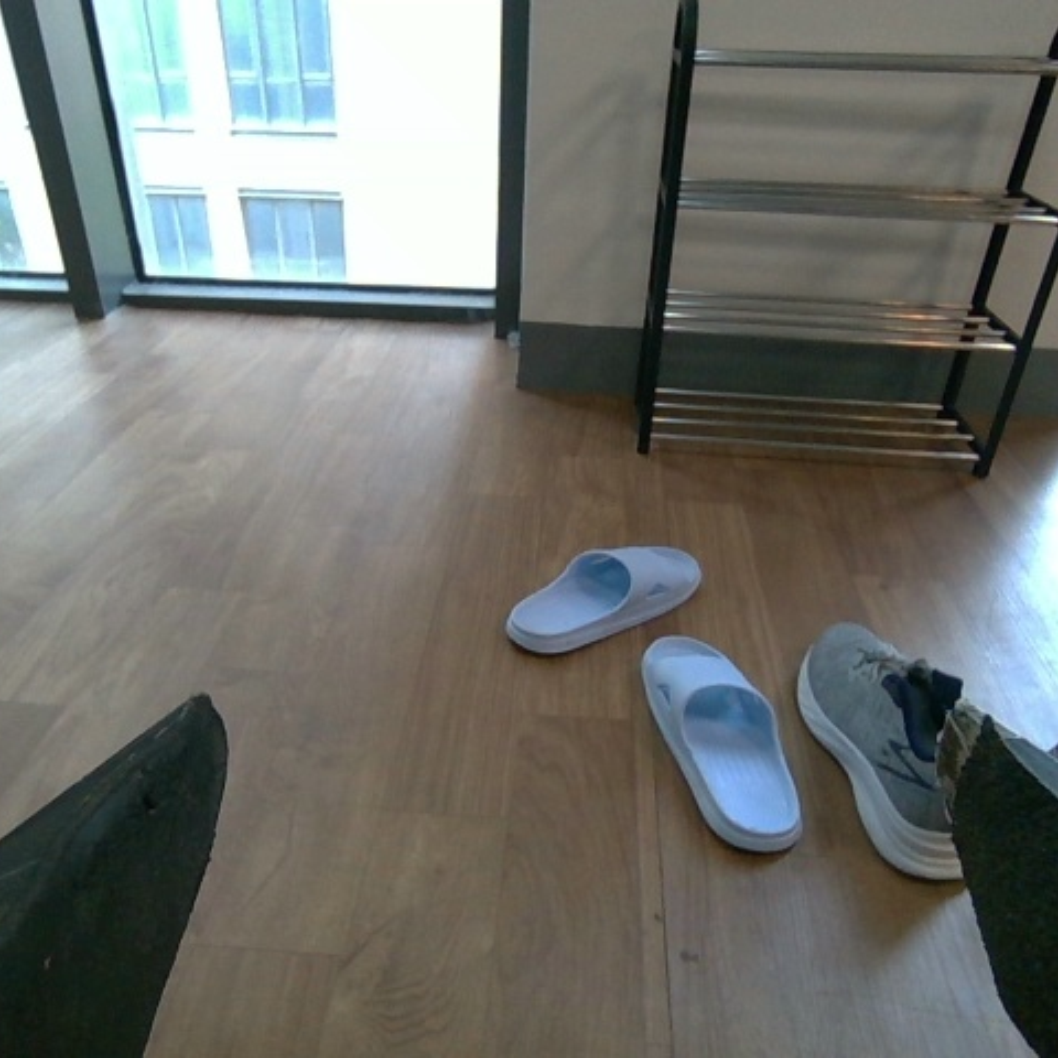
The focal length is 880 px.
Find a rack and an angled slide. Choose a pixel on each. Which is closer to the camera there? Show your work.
Rack: pixel (889, 441), depth ≈ 131.2 cm
Angled slide: pixel (719, 726), depth ≈ 77.3 cm
Comparison: 77.3 < 131.2
Closer: angled slide
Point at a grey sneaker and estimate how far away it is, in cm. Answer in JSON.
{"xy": [876, 706], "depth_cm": 77.8}
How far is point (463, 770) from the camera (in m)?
0.763
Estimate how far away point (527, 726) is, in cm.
80.8
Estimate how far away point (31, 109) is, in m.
1.712
